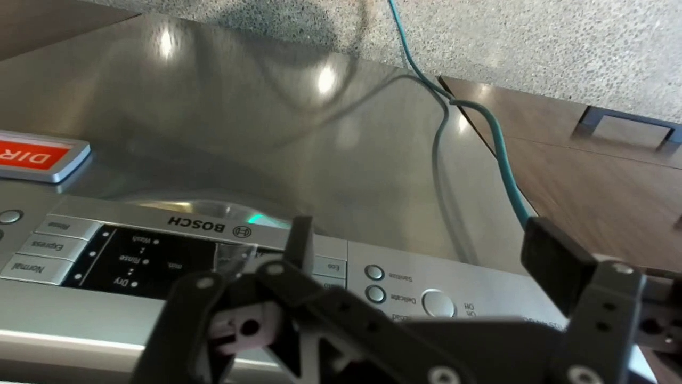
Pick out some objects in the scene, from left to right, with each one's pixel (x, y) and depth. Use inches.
red dishwasher magnet sign: [21, 155]; 11.3 in
stainless steel dishwasher: [197, 132]; 15.6 in
brown wooden cabinet: [616, 191]; 19.7 in

